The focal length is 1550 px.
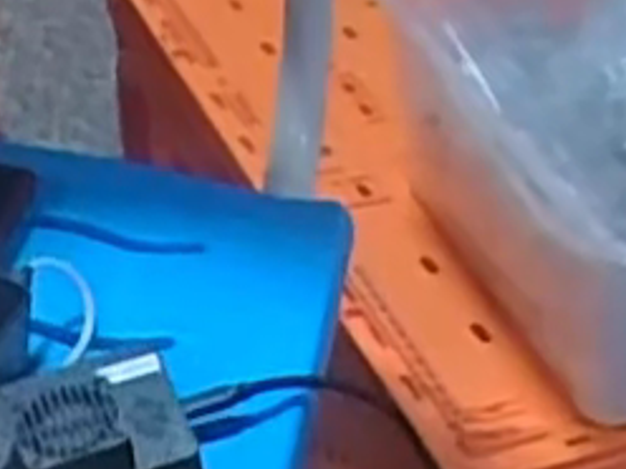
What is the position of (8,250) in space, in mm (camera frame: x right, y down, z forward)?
(-156, 8, 793)

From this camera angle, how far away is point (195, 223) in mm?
825

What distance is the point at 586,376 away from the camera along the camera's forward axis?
0.93 meters

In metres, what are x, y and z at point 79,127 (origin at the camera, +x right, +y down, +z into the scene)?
(-0.320, -0.147, 2.124)

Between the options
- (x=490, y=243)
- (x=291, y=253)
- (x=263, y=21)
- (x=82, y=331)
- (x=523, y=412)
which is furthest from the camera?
(x=263, y=21)

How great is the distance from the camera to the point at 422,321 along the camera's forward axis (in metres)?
0.99

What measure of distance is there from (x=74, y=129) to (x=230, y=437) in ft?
4.87

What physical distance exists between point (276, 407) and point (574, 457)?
0.893 feet

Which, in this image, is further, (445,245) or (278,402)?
(445,245)

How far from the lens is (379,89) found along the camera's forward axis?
133.4 cm

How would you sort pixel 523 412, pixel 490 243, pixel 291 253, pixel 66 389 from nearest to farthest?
1. pixel 66 389
2. pixel 291 253
3. pixel 523 412
4. pixel 490 243

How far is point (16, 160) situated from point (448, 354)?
0.29 m

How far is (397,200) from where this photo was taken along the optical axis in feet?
3.77

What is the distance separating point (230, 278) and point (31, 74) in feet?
5.13

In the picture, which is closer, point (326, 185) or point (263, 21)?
point (326, 185)

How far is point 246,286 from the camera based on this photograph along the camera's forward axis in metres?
0.81

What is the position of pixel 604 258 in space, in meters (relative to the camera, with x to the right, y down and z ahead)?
(0.158, 0.013, 0.845)

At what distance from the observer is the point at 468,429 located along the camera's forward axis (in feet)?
2.96

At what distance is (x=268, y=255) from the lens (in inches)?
32.47

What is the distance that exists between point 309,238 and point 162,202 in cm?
8.1

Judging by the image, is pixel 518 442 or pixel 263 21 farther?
pixel 263 21

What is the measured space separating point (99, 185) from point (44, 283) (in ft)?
0.39

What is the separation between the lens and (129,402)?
0.64 meters
